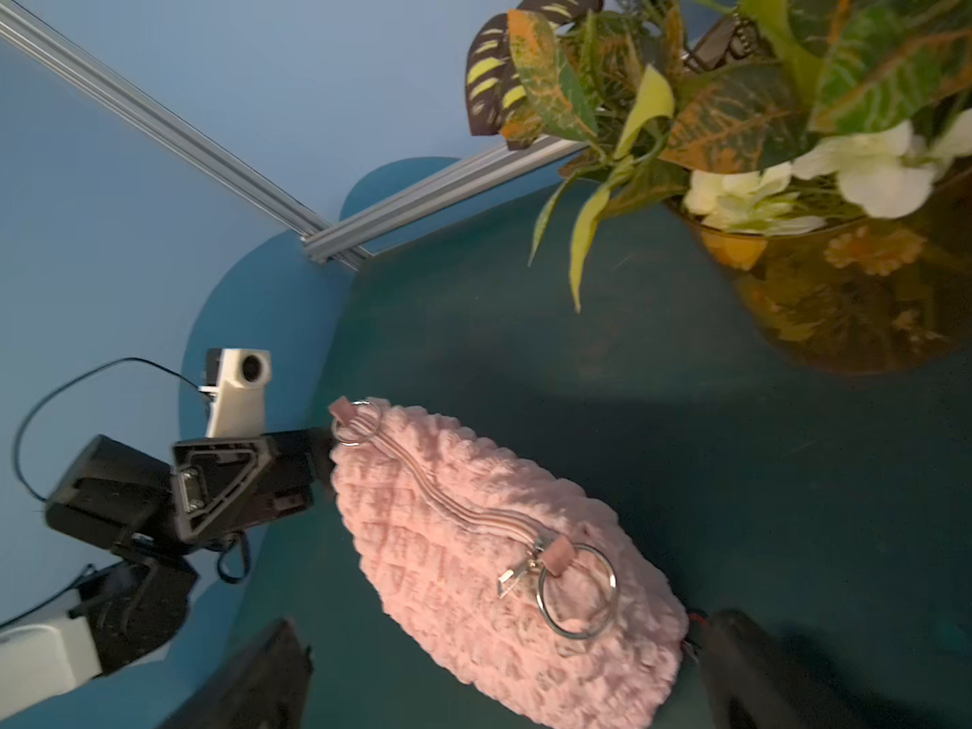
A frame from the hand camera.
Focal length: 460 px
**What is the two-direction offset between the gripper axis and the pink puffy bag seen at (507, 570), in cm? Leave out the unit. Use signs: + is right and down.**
(+0.9, +12.2)

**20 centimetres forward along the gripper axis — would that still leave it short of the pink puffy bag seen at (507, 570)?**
no

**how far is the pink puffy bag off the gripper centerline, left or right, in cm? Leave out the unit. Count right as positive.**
+0.9

